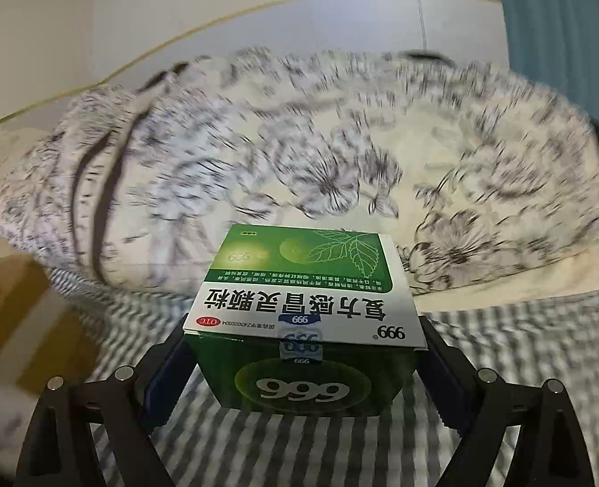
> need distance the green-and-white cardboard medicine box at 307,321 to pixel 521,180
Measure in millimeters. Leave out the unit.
303
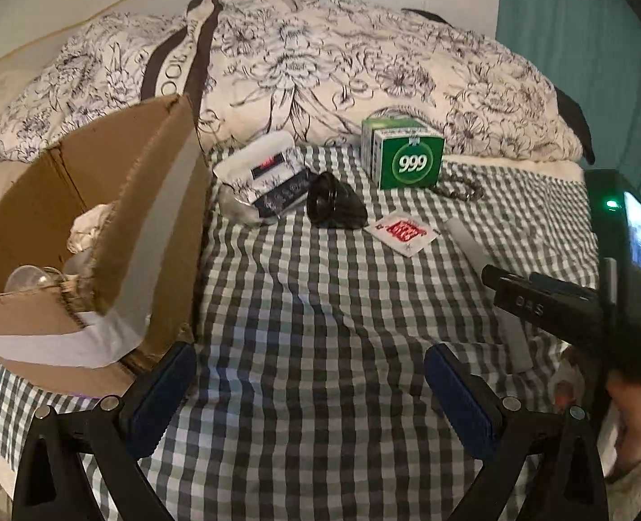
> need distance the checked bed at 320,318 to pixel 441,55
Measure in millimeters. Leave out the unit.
535
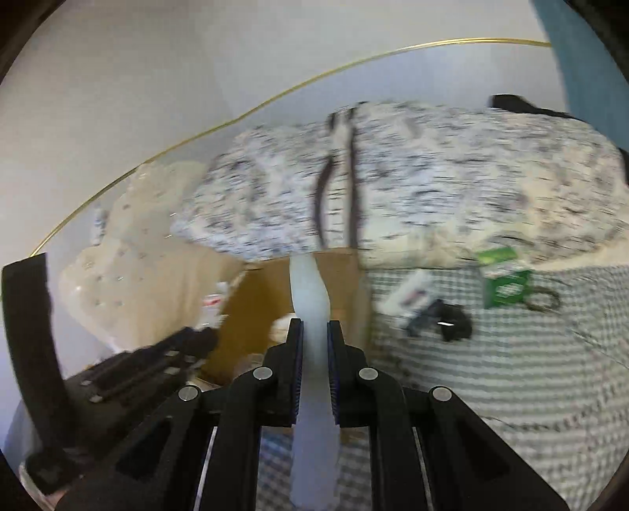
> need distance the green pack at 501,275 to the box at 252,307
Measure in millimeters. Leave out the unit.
445
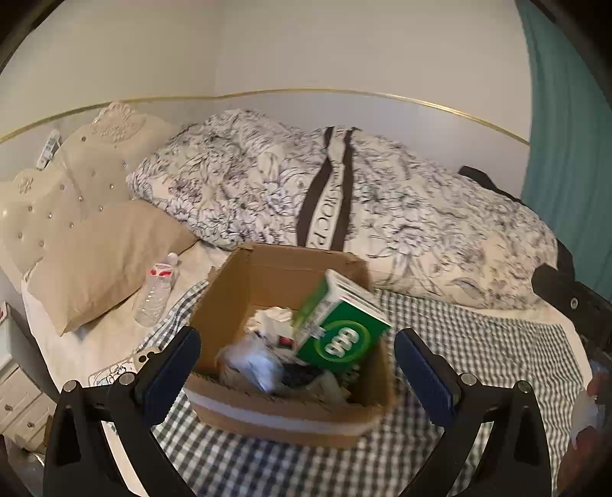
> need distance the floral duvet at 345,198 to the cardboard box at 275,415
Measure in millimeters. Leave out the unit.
504
